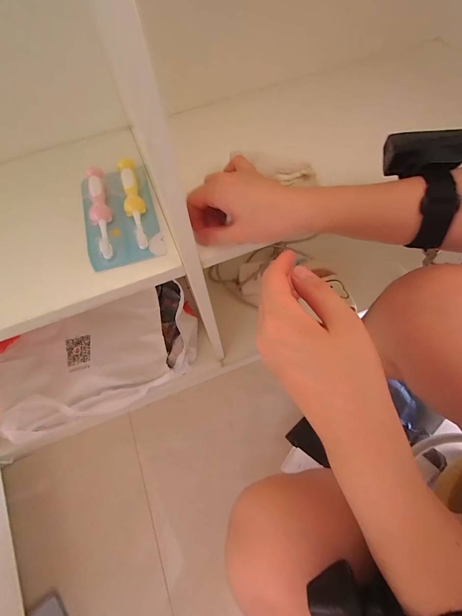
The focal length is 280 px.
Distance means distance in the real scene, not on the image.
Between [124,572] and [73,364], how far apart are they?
0.465m

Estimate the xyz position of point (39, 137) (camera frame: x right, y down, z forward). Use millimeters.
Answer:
(-281, -250, 418)

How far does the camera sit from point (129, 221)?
0.333 meters

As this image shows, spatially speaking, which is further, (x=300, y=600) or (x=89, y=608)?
(x=89, y=608)

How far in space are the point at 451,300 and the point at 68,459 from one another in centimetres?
85.6

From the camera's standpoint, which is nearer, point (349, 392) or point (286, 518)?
point (349, 392)

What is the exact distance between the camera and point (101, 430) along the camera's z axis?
795mm

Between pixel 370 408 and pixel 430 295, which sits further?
pixel 430 295

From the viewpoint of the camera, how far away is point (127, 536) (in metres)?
0.659

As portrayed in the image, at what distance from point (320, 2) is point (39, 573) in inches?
43.93

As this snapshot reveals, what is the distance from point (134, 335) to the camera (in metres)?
0.605

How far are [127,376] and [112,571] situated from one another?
0.428 meters

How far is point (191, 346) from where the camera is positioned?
61.9cm

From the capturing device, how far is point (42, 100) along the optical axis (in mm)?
407

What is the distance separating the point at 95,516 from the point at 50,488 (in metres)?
0.123

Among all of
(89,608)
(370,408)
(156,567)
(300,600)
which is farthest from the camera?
(156,567)

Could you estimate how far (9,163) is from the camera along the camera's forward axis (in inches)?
16.37

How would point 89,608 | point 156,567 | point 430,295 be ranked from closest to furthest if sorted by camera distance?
point 430,295
point 89,608
point 156,567

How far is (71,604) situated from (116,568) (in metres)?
0.089

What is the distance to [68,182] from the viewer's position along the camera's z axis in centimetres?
41.8

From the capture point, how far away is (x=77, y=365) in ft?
1.853

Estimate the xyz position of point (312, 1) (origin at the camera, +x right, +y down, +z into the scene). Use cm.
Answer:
(12.4, -46.3, 43.0)

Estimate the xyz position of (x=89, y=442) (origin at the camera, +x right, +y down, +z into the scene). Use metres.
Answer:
(-0.381, 0.361, 0.763)
